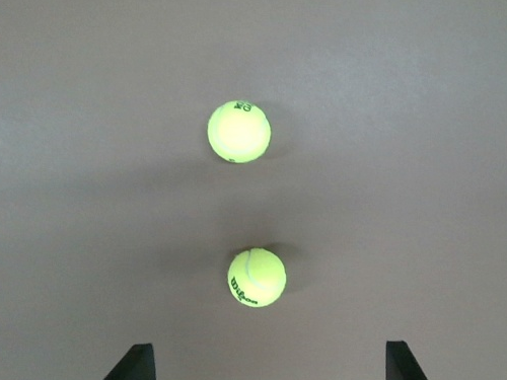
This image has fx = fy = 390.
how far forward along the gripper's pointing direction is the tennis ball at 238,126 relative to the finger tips 10.0 in.
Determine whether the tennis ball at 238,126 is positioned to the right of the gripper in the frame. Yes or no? No.
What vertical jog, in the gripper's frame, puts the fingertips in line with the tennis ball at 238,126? Up by 4.5 in.
